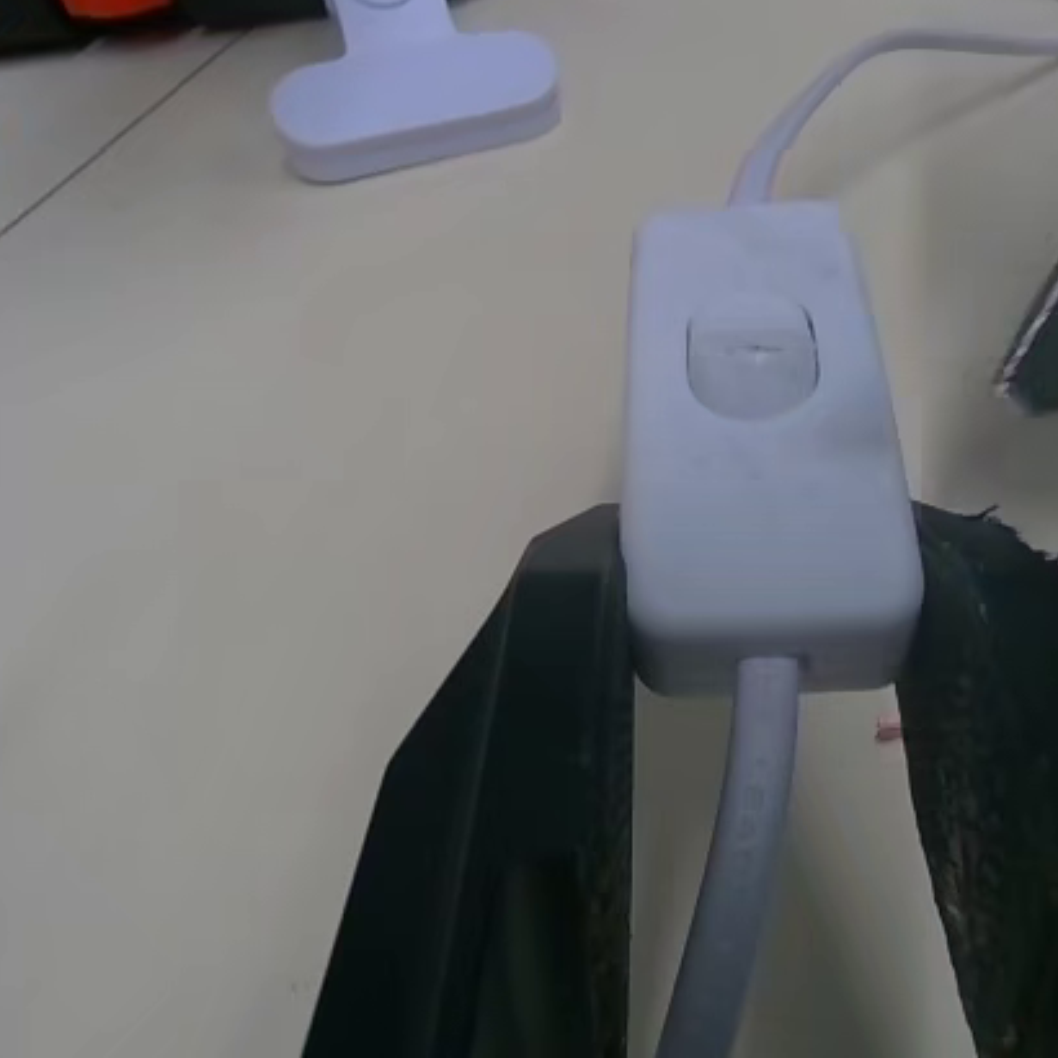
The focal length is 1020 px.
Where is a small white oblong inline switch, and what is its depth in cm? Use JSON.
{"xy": [752, 347], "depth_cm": 9.5}
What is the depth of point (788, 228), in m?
0.107
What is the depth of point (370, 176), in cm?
26.7
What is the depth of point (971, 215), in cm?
22.9
